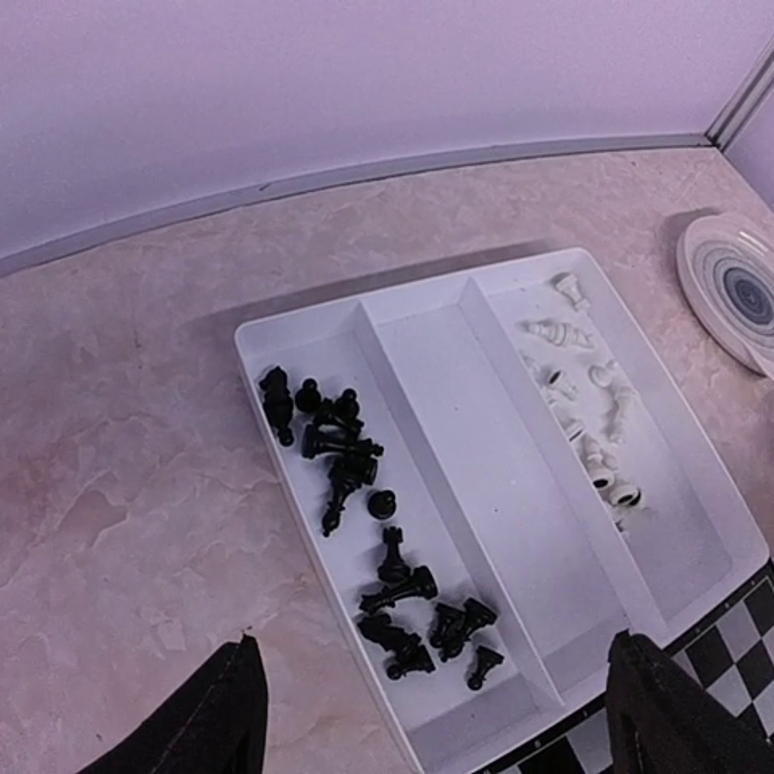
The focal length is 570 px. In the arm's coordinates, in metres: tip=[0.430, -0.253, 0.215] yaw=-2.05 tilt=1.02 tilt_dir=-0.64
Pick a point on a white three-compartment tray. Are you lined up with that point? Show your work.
White three-compartment tray: pixel (510, 524)
Going straight down, the gripper lands at: (336, 686)
Error right in the image ≈ 0.100 m
Error up in the image ≈ 0.095 m
Image right, in the arm's axes = (cos(yaw), sin(yaw)) = (cos(-2.05), sin(-2.05)) = (-0.461, -0.887)
Image up, in the arm's axes = (-sin(yaw), cos(yaw)) = (0.887, -0.461)
Move = error right × image right + error up × image up = 0.100 × (-0.461, -0.887) + 0.095 × (0.887, -0.461) = (0.038, -0.132) m
Target = tip + move = (0.430, -0.253) + (0.038, -0.132) = (0.468, -0.385) m
Length of the move = √(0.038² + (-0.132)²) = 0.137 m
Lined up (within 0.02 m)? 0.137 ≥ 0.02, so no
